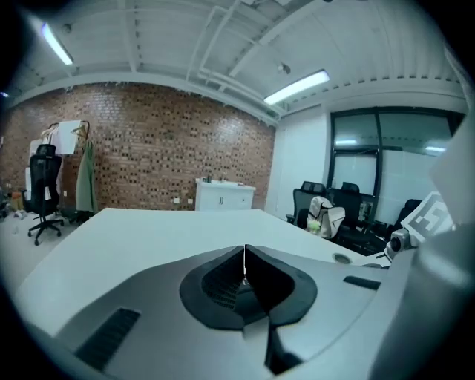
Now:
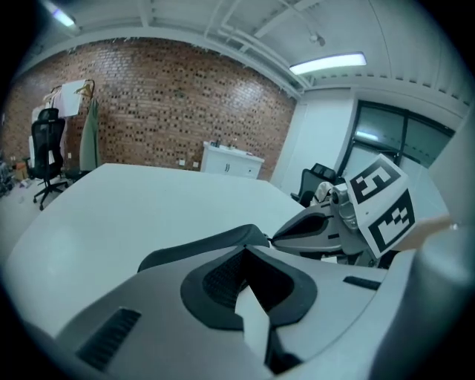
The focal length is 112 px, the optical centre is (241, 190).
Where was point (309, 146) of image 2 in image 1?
[295, 166]
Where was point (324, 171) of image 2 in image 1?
[313, 186]
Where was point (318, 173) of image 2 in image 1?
[308, 190]
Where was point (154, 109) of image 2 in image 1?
[146, 151]
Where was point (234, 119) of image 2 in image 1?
[222, 154]
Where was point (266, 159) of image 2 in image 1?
[257, 186]
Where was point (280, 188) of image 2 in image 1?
[275, 214]
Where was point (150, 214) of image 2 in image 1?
[156, 256]
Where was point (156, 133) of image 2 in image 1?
[150, 174]
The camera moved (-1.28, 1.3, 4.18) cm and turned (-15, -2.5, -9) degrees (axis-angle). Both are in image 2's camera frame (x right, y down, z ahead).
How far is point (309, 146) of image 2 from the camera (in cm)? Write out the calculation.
Same point in image 1: (295, 166)
Lens distortion: too large to triangulate
Depth ≈ 193.4 cm
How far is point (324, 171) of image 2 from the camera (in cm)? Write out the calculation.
Same point in image 1: (313, 186)
Lens distortion: too large to triangulate
Depth ≈ 124.9 cm
